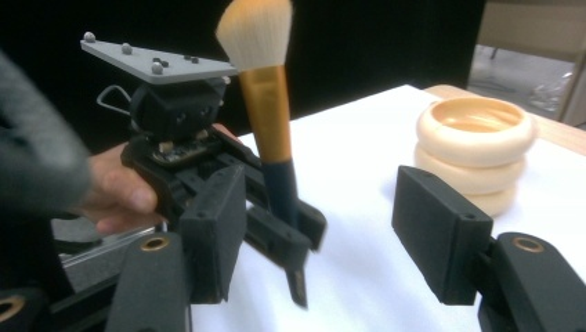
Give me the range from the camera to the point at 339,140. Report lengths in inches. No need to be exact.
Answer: 19 in
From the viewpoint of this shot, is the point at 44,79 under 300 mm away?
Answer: no
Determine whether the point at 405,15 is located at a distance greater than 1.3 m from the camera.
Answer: no
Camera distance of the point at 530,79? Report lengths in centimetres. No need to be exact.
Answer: 196 cm
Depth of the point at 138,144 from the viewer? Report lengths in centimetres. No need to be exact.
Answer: 19 cm
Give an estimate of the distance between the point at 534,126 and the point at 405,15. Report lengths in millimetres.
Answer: 909 mm
